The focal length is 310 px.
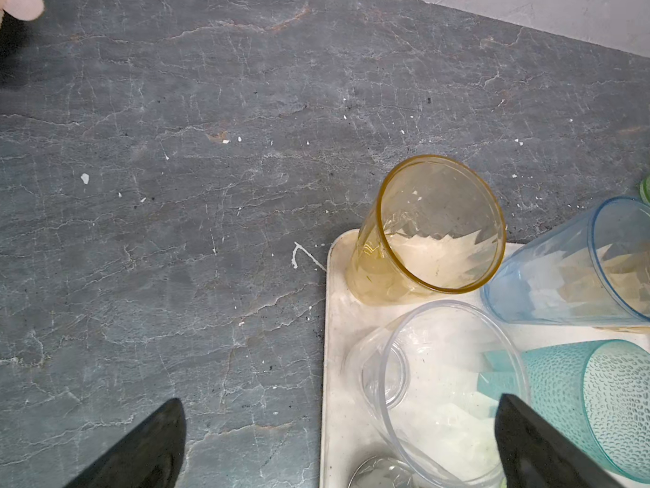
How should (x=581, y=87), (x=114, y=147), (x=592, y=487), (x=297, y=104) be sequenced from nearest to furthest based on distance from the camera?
(x=592, y=487), (x=114, y=147), (x=297, y=104), (x=581, y=87)

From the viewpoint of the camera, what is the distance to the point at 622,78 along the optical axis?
479mm

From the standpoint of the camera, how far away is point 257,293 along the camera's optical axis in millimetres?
296

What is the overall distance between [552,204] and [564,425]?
10.77 inches

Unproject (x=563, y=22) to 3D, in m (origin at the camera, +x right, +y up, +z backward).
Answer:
(0.388, 0.336, -0.482)

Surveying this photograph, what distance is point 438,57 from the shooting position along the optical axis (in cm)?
42.3

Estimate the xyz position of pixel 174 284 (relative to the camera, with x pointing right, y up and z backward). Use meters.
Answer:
(-0.133, -0.033, -0.288)

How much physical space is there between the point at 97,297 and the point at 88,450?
10.7 cm

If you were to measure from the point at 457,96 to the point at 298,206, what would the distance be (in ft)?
0.869

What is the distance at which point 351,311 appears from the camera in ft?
0.982

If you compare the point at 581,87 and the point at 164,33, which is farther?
the point at 581,87

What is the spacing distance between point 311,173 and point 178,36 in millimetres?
216

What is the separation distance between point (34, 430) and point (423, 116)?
46.0 cm

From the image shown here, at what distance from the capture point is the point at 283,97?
36.3cm

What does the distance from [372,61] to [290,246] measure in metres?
0.257

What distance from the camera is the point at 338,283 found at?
0.305 meters

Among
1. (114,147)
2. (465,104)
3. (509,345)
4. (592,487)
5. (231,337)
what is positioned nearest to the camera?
(592,487)

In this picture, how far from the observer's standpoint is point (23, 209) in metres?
0.288

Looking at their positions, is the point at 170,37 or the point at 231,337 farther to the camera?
the point at 170,37

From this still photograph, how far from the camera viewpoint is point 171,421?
9.1 cm

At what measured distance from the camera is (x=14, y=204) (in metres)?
0.288

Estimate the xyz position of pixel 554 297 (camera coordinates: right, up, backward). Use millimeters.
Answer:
(179, -39, -234)
